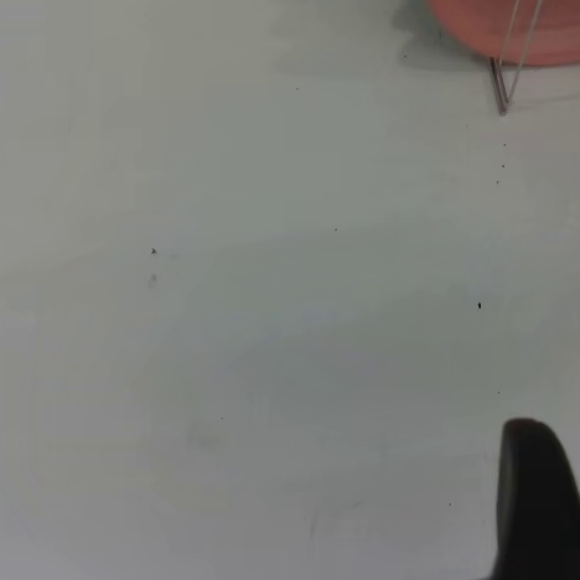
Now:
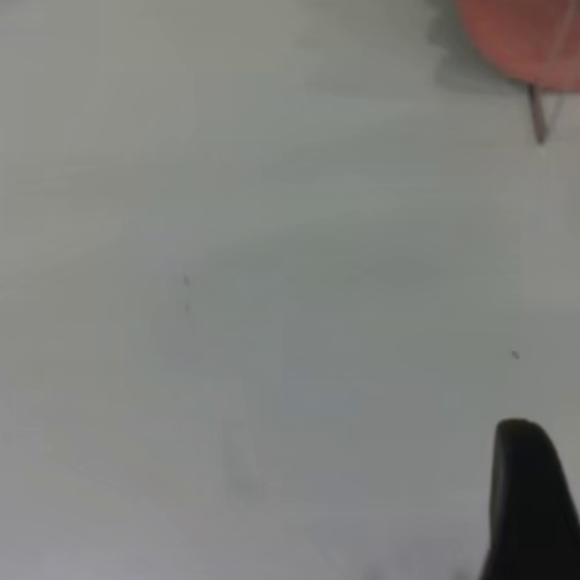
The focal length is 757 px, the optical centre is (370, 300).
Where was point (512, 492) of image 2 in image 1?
on the gripper
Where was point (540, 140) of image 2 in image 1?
[503, 114]
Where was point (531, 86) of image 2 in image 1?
[493, 61]
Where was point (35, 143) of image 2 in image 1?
[9, 124]
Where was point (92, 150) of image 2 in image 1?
[65, 129]
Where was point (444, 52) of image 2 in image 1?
[409, 37]
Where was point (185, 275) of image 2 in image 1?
[154, 242]
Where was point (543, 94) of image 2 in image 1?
[504, 70]
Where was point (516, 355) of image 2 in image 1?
[483, 308]
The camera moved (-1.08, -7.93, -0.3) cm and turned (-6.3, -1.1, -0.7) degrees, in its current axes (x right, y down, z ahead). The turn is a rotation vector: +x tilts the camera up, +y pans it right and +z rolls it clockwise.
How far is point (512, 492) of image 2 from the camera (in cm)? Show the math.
Match in image 1: it moves with the camera, so can't triangulate
Estimated depth ~ 10.1 cm
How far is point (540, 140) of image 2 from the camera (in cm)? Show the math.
Match in image 1: (503, 114)
Lens distortion: small
Corrected for the turn = (503, 114) rotated by (6.3, 1.1, 0.7) degrees = (526, 24)
Shift in y = 24 - 140 = -116 px
Pixels from centre = 24 - 300 = -276 px
Depth = (focal length * move down - pixels from centre * move ahead) / shift = (757 * (-7.93) - (-276) * (-0.3)) / (-116) = (-6003.01 - 82.8) / (-116) = -6085.81 / (-116) = 52.5 cm
